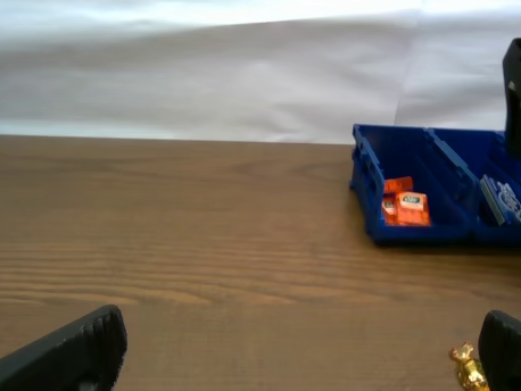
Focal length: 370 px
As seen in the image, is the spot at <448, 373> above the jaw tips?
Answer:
no
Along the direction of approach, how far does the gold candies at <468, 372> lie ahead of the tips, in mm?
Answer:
123 millimetres
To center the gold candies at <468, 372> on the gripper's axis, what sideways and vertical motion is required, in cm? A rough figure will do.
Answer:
right by 12 centimetres, then down by 16 centimetres
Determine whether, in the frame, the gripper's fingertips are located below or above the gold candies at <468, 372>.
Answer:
above
